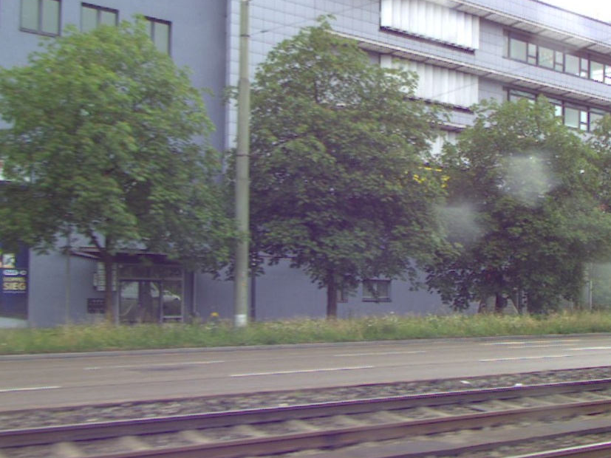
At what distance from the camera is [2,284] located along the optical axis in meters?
32.2

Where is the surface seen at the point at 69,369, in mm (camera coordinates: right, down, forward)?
(-4280, 2462, 13203)

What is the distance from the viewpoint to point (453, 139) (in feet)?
114

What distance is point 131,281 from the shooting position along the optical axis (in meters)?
40.0

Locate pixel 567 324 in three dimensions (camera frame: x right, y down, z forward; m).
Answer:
(9.96, 3.51, 27.25)

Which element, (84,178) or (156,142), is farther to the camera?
(156,142)

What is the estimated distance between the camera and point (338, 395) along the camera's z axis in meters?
8.97

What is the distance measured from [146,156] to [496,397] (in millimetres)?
14004

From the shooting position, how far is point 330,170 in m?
24.9

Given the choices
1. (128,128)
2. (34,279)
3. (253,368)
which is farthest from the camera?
(34,279)

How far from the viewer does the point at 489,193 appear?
31.2 m

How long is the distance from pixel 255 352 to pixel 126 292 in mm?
24646

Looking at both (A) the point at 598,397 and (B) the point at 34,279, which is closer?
(A) the point at 598,397

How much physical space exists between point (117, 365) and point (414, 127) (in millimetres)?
15149

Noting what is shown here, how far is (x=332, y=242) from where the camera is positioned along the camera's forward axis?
24.0 m

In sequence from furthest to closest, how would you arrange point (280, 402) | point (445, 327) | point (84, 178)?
1. point (445, 327)
2. point (84, 178)
3. point (280, 402)

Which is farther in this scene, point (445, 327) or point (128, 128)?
point (445, 327)

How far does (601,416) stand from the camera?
774cm

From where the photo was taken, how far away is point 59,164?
19.5 meters

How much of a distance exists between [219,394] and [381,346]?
399 inches

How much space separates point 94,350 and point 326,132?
11.1 meters

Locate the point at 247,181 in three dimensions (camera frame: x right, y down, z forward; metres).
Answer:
(-2.09, -1.67, 26.93)

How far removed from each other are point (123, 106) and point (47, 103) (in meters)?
2.09
